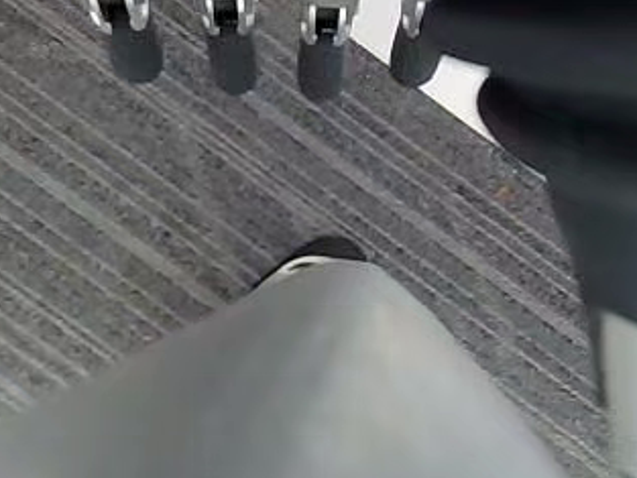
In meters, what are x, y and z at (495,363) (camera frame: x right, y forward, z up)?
(0.146, 0.529, -0.101)

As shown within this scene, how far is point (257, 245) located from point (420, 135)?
0.538 ft

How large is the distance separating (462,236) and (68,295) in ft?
1.050

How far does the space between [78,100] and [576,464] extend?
0.501 metres

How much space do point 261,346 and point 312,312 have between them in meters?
0.019

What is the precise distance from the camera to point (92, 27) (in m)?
0.512

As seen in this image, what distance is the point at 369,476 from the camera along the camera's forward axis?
14.5 centimetres

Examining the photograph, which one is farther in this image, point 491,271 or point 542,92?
point 491,271

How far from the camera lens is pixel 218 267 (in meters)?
0.517

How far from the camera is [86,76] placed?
511mm

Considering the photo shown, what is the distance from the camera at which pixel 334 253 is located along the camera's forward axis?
1.714ft

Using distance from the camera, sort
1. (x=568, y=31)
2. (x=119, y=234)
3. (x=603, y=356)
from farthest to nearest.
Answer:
1. (x=119, y=234)
2. (x=603, y=356)
3. (x=568, y=31)

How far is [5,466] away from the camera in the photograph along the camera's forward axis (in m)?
0.142

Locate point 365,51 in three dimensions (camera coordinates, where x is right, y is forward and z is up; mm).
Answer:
(40, 526, 159)

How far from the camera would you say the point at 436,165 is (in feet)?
1.731

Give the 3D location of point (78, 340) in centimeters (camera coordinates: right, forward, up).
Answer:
(-18.6, 51.1, -7.8)

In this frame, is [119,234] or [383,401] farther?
[119,234]

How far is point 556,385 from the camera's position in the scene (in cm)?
53.1

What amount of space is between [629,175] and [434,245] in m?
0.467

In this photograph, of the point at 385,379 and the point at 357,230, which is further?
the point at 357,230

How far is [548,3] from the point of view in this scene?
60mm

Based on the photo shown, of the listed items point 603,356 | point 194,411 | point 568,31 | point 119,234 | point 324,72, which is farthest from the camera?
point 119,234

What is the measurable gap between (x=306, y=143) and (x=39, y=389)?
0.281 m
